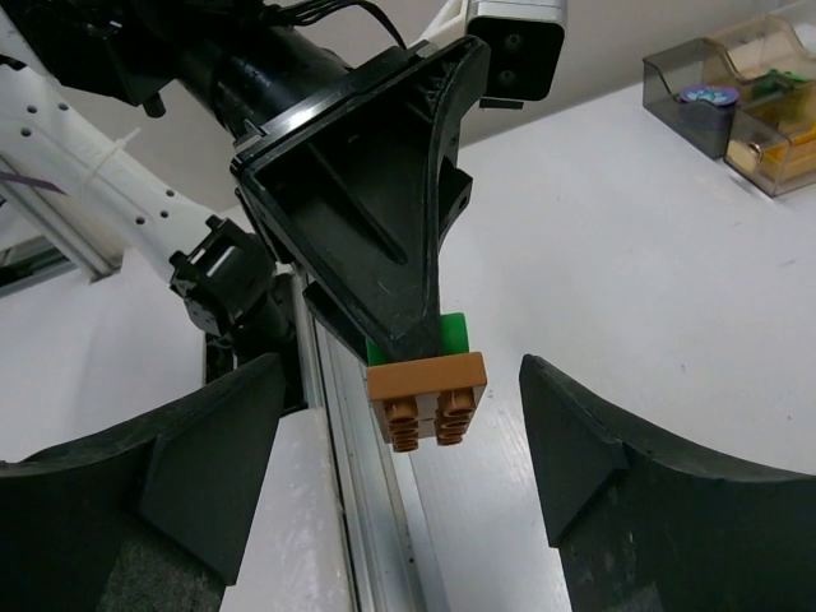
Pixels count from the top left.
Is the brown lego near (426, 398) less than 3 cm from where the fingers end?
yep
